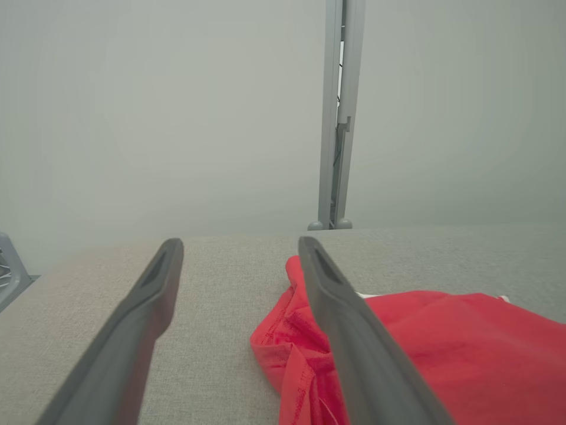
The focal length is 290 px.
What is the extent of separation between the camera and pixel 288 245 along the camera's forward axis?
1.491 feet

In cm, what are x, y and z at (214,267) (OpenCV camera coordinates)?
(-9.5, 7.7, 39.0)

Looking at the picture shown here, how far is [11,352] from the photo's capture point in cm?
26.0

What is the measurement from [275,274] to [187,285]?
4.49 inches

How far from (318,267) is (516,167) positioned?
87.6 centimetres

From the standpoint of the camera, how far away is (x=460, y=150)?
0.736m

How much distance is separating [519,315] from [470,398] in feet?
0.405

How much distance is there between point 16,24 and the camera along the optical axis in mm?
551

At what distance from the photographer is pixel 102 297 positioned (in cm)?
33.8

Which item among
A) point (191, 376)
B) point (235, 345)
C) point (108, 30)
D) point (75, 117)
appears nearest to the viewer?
point (191, 376)

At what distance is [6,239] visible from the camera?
0.786 meters

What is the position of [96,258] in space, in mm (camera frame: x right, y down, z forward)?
(-306, 76, 437)

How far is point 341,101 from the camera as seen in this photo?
26.79 inches

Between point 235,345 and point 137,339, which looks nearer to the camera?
point 137,339

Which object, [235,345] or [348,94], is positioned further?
[348,94]

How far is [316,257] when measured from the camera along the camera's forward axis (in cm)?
9.6

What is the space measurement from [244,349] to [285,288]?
96 mm

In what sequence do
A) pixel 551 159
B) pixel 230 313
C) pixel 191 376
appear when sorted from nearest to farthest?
pixel 191 376 < pixel 230 313 < pixel 551 159

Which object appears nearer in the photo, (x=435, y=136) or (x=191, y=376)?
(x=191, y=376)

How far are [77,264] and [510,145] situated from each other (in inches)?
37.36

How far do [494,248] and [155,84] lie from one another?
2.301 ft

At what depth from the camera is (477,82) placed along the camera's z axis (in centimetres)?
67.2

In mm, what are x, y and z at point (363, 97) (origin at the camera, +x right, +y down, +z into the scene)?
(177, -254, 678)
